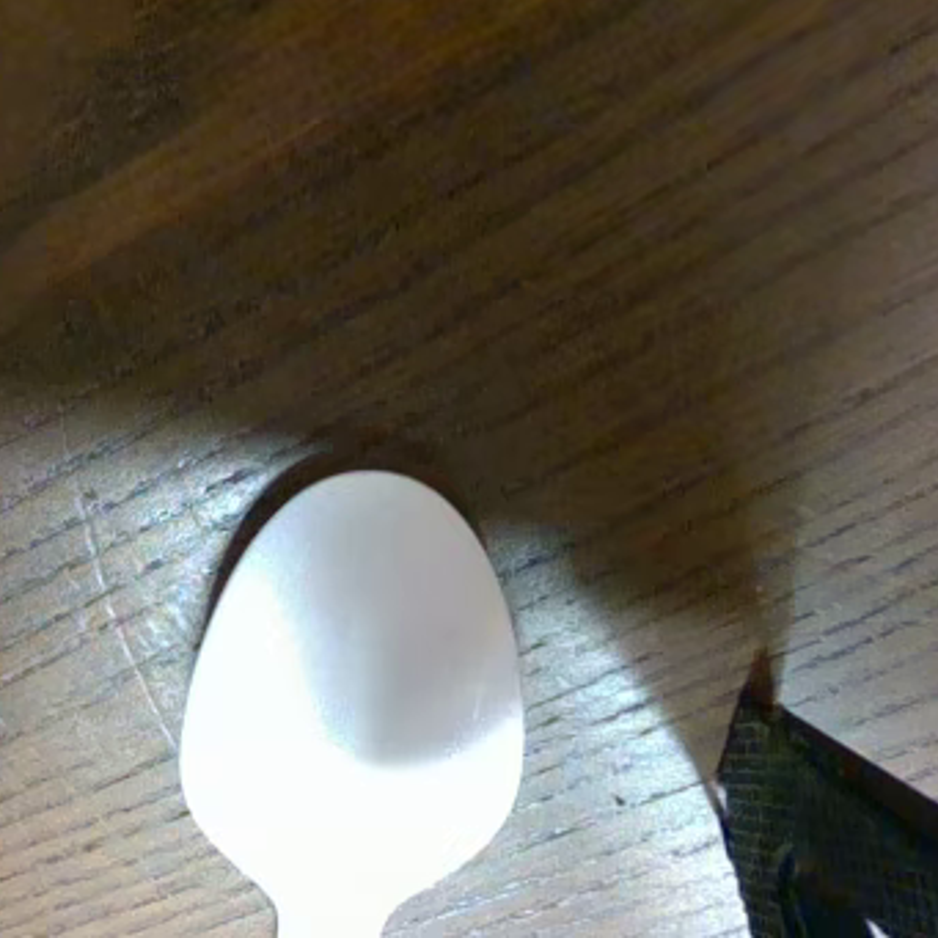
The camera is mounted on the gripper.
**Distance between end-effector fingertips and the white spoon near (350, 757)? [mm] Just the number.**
7

